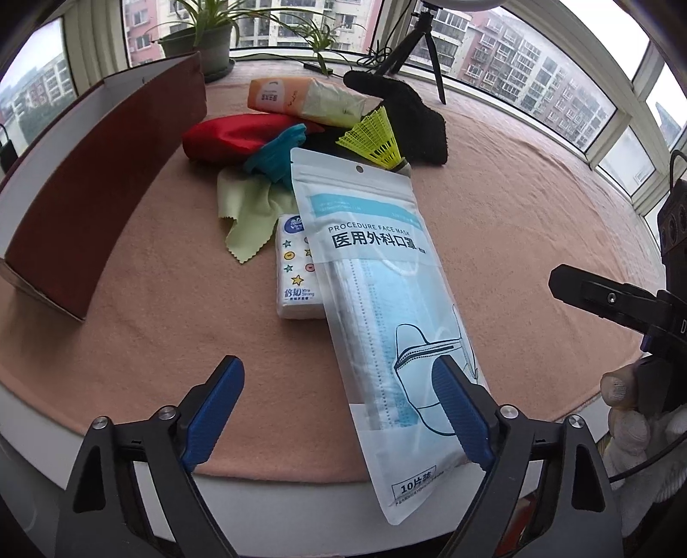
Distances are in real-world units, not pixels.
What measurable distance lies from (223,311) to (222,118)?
18.6 cm

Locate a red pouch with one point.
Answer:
[232,135]

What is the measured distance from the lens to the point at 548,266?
251mm

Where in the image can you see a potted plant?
[206,43]

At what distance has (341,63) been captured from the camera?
1.442 feet

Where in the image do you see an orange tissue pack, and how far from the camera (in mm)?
(301,101), 187 mm

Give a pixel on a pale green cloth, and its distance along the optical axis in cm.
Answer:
(247, 215), 20.4 cm

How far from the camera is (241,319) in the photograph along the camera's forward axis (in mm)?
172

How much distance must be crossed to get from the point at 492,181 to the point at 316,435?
0.367m

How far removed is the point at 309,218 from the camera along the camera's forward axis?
0.560 feet

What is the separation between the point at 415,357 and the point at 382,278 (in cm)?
5.0

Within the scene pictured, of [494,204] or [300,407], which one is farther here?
[494,204]

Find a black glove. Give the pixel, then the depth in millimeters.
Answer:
(412, 116), 253 millimeters

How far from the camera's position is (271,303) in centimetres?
18.1

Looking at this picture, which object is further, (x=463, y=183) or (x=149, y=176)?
(x=463, y=183)

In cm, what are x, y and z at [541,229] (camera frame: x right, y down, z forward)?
(28.2, -7.8, 28.2)

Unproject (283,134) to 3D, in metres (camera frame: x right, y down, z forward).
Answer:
(-0.043, -0.119, 0.181)

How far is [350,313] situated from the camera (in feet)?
0.472

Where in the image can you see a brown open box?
[107, 172]

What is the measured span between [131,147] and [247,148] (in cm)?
12.2

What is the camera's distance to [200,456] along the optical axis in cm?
6.1

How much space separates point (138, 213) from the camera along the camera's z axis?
7.68 inches

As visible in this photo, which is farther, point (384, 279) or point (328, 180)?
point (328, 180)
